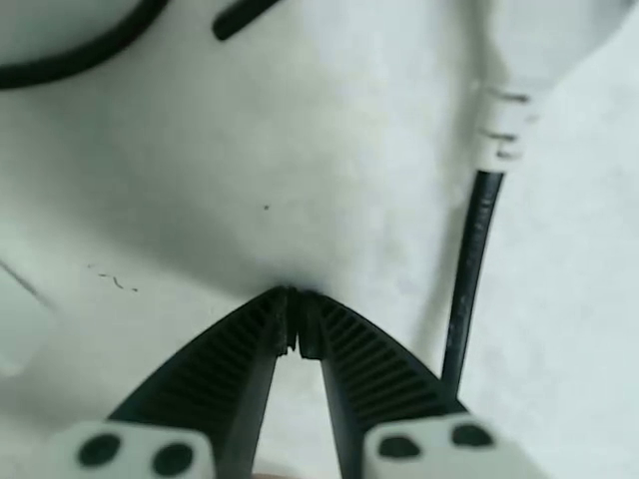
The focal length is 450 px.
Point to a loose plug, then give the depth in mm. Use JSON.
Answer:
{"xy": [539, 40], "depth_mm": 105}

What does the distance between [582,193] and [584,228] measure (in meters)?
0.014

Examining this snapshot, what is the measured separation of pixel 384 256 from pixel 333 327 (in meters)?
0.049

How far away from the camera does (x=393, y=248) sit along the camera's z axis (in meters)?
0.156

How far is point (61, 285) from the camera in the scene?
0.170 meters

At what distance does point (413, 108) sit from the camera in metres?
0.127

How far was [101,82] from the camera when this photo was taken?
0.128 meters

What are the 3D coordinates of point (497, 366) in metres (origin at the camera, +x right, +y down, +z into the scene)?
(0.075, 0.055, 0.187)

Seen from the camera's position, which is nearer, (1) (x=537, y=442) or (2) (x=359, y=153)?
(2) (x=359, y=153)

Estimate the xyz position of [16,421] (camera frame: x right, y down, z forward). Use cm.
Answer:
(-13.5, 8.6, 20.6)

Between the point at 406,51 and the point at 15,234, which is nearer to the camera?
the point at 406,51

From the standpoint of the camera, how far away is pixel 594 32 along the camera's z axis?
104 millimetres

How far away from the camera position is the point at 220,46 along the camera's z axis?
0.121 meters

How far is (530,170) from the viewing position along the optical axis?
132mm

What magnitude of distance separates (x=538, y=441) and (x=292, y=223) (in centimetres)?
16.7

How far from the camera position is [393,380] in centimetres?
9.6

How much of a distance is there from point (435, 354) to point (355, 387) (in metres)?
0.101

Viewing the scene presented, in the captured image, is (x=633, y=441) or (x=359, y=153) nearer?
(x=359, y=153)
